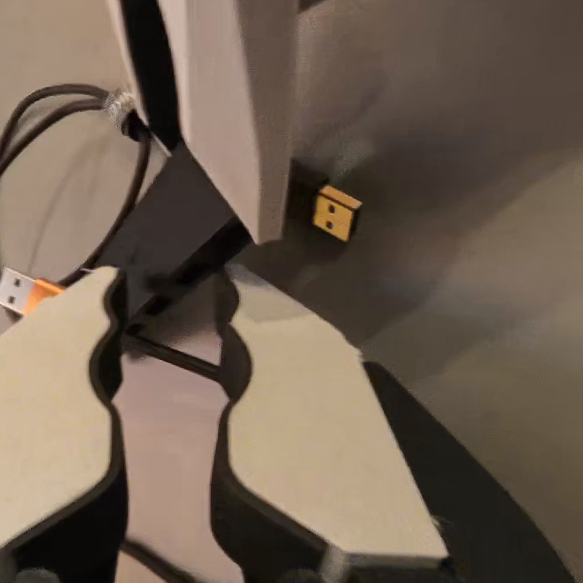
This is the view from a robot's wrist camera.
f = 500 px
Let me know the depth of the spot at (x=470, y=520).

about 2.8 inches

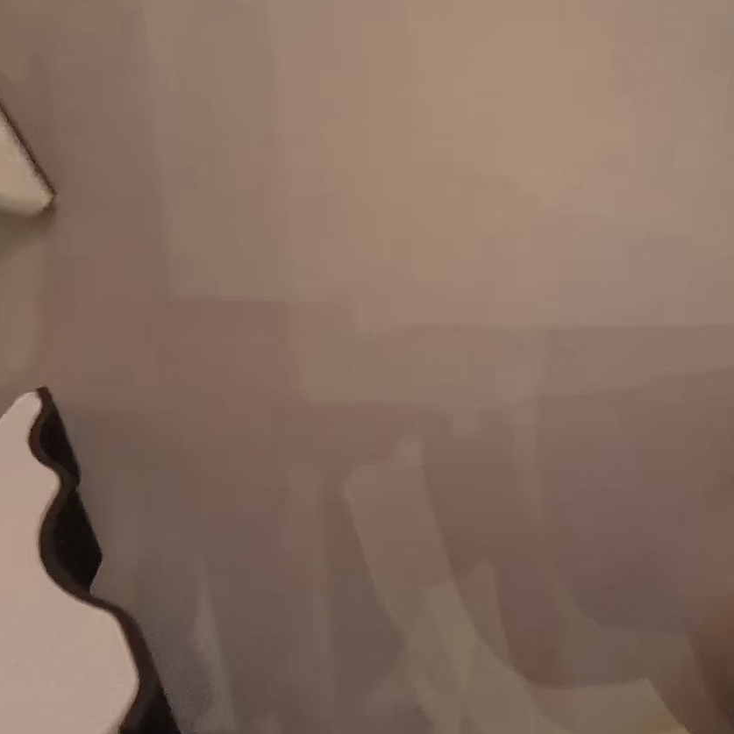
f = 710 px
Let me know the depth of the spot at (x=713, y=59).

about 5.9 inches

